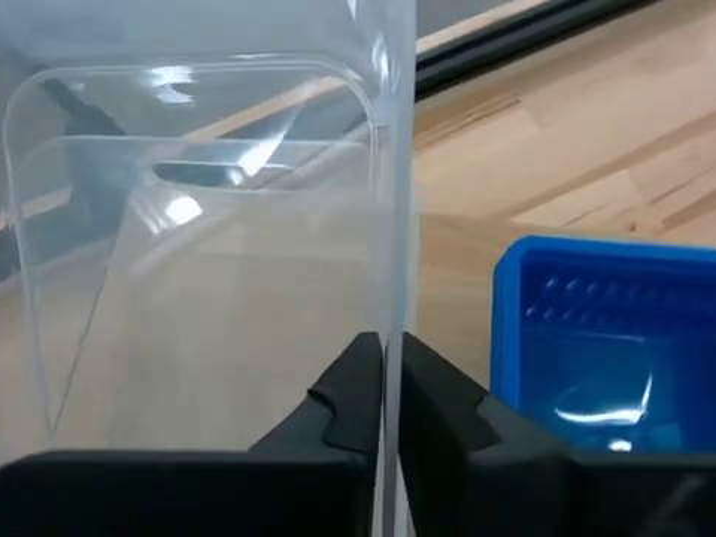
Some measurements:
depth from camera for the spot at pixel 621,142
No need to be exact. ~11 inches
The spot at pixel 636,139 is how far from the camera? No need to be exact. ~11 inches
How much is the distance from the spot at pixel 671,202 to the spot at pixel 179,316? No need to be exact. ~11 inches
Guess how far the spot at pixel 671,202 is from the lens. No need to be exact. ~11 inches
